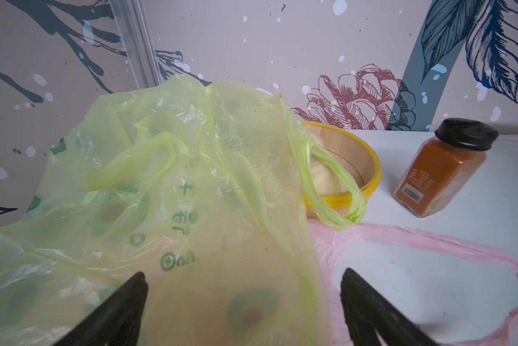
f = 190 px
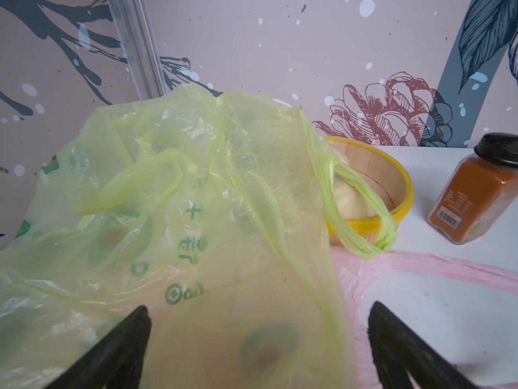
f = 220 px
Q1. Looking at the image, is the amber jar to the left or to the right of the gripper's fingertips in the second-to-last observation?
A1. right

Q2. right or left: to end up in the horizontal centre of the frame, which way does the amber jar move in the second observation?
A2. left

